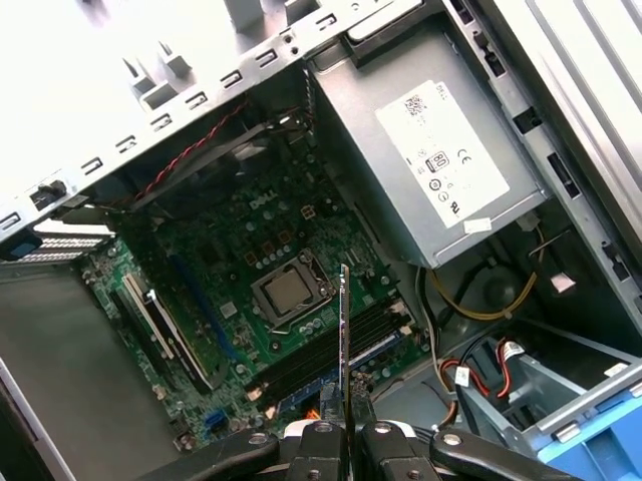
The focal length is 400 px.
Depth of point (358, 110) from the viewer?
Approximately 22.5 cm
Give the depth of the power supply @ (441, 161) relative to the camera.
Approximately 22.5 cm
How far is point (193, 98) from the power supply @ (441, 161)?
Approximately 14.1 cm
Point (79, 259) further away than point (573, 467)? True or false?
True
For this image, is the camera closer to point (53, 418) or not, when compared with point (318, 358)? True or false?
True
